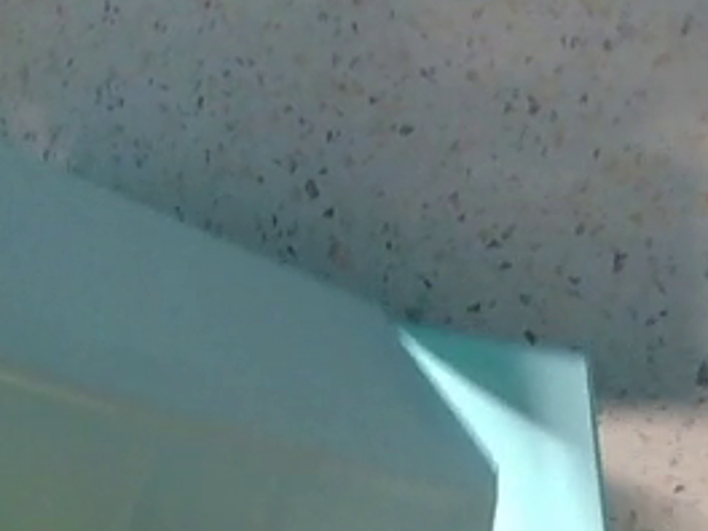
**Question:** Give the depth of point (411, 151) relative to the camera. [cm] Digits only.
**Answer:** 22.2

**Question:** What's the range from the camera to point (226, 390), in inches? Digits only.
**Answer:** 4.5

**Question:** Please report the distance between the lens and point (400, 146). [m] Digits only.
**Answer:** 0.223

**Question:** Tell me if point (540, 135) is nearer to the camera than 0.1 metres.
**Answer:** no

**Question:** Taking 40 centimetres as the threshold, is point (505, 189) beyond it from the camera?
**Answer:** no

